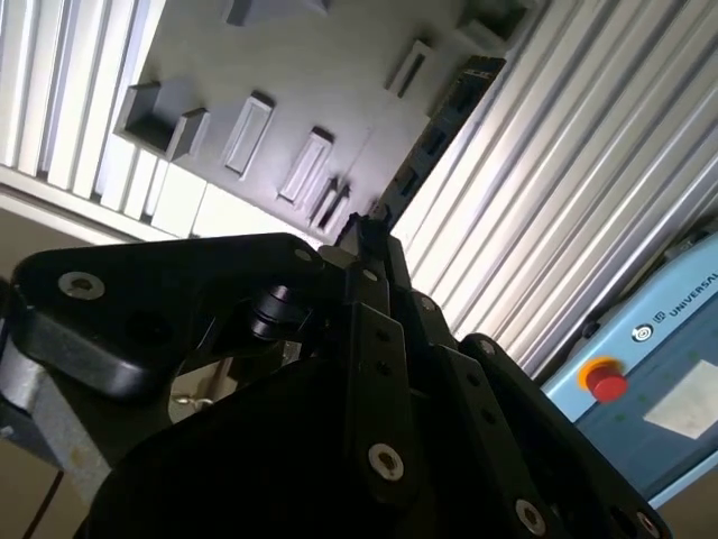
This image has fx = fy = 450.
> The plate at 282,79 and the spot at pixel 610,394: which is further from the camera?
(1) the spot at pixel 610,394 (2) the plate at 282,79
1
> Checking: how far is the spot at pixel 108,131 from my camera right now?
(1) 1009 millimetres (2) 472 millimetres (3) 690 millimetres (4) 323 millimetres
4
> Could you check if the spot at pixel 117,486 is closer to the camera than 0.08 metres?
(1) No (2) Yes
2
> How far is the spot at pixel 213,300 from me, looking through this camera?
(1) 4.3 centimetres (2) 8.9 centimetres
2
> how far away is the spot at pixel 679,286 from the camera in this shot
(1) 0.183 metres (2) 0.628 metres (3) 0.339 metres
3
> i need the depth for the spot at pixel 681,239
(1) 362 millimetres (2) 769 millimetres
1
